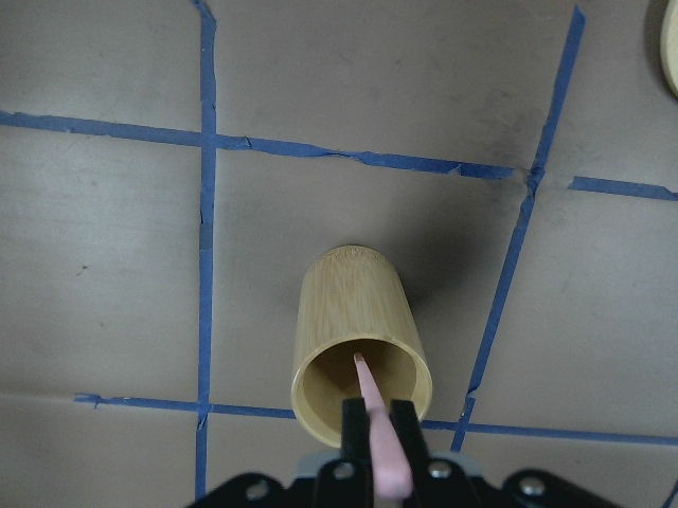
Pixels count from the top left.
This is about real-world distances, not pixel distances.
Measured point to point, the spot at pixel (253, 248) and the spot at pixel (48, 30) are 0.195 meters apart.
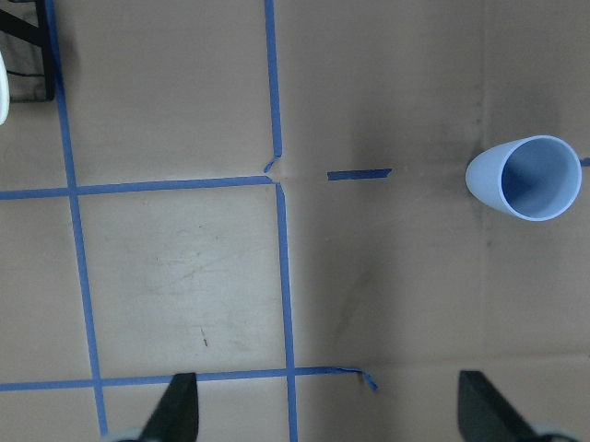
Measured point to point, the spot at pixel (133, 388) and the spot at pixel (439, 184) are 0.450 meters apart.
